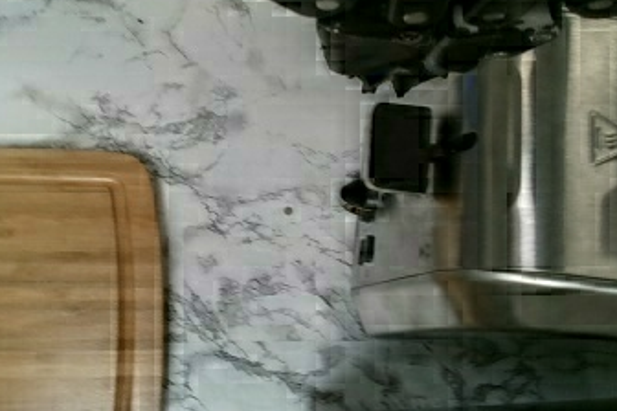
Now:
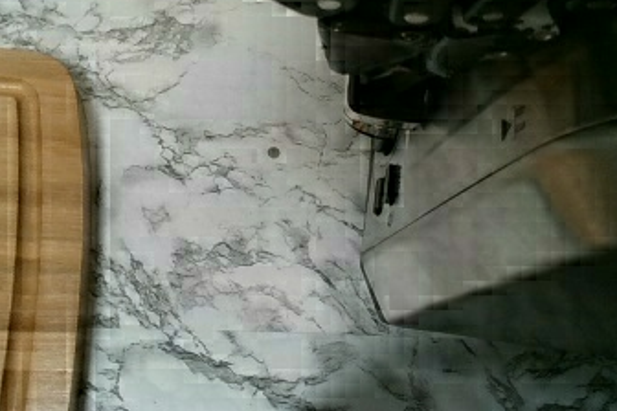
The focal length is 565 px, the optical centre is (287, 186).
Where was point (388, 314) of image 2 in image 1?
[368, 332]
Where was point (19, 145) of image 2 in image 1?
[114, 223]
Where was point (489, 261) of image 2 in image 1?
[418, 320]
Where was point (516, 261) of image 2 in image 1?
[430, 324]
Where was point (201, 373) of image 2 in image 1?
[242, 370]
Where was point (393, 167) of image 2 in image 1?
[370, 237]
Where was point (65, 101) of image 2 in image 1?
[143, 188]
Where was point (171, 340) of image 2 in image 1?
[222, 349]
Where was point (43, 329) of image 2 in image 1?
[139, 348]
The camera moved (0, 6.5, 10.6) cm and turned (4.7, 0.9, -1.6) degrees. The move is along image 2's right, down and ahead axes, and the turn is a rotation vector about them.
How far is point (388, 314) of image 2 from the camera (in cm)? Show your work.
Same point in image 1: (368, 332)
Lens distortion: small
Without the rotation = (368, 332) rotated by (-4.7, -0.9, 1.6) degrees = (356, 384)
Shift in y = 384 - 314 = 70 px
Pixels from centre = 384 - 186 = 198 px
Depth = (focal length * move down - pixels from centre * move ahead) / shift = (565 * 6.5 - 198 * 10.6) / 70 = (3672.5 - 2098.8) / 70 = 1573.7 / 70 = 22.5 cm
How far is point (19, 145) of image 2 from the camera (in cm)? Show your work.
Same point in image 1: (114, 223)
Lens distortion: small
Without the rotation = (114, 223) rotated by (-4.7, -0.9, 1.6) degrees = (101, 265)
Shift in y = 265 - 145 = 120 px
Pixels from centre = 265 - 186 = 79 px
Depth = (focal length * move down - pixels from centre * move ahead) / shift = (565 * 6.5 - 79 * 10.6) / 120 = (3672.5 - 837.4) / 120 = 2835.1 / 120 = 23.6 cm
